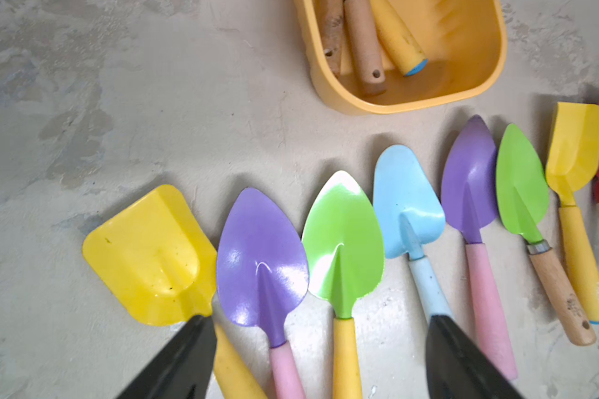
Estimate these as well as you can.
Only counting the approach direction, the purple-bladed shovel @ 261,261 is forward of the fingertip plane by 0.118 meters.
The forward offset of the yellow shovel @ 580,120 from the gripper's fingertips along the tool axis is 0.238 meters.
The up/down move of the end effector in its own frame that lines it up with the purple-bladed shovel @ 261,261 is 0.091 meters down.
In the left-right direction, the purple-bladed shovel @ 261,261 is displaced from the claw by 0.047 meters to the left.
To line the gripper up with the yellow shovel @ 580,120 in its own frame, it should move 0.266 meters to the right and 0.028 meters down.
